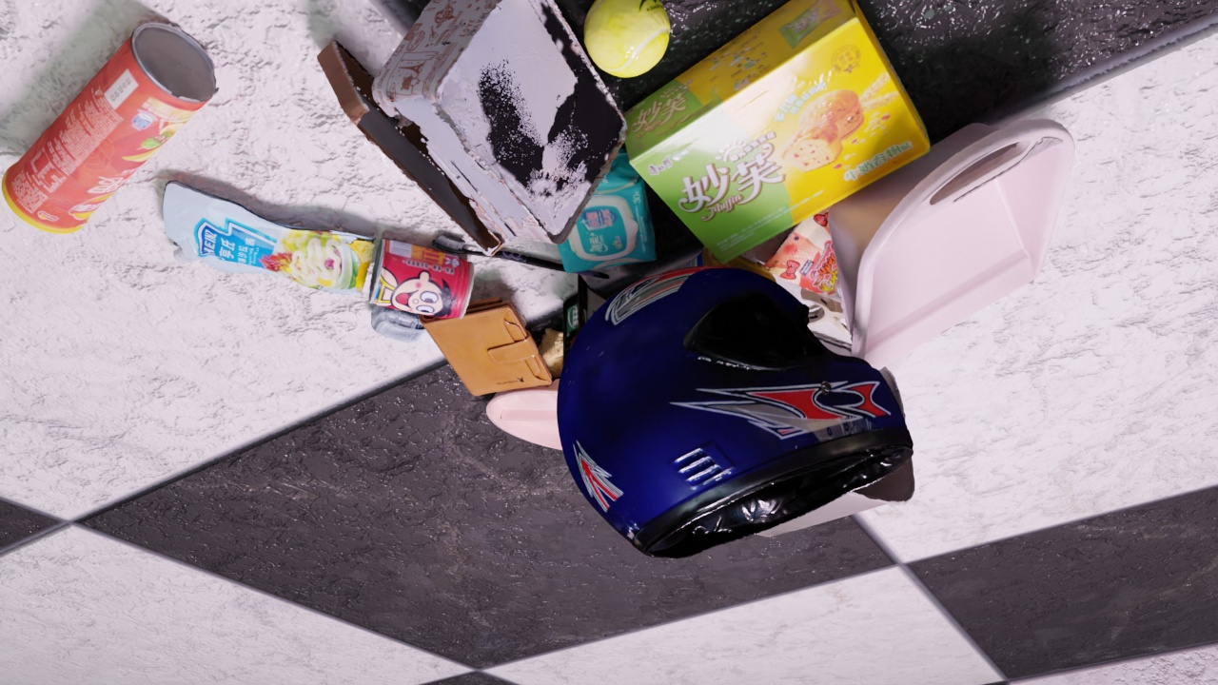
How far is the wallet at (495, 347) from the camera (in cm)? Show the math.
Edge pixels: (421, 318), (552, 381)
Actual span ~ 16.0 cm
Span in pixels = sqrt((552 - 421)**2 + (381 - 318)**2) = 145 px
Focal length ~ 870 px
Distance = focal length * actual span / span in pixels = 870 * 16.0 / 145 = 96.0 cm
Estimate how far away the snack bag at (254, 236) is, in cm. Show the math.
Edge pixels: (161, 213), (369, 274)
Actual span ~ 21.1 cm
Span in pixels = sqrt((369 - 161)**2 + (274 - 213)**2) = 217 px
Distance = focal length * actual span / span in pixels = 870 * 21.1 / 217 = 84.6 cm
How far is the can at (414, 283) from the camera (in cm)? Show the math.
Edge pixels: (372, 270), (471, 292)
Actual span ~ 10.2 cm
Span in pixels = sqrt((471 - 372)**2 + (292 - 270)**2) = 101 px
Distance = focal length * actual span / span in pixels = 870 * 10.2 / 101 = 87.9 cm
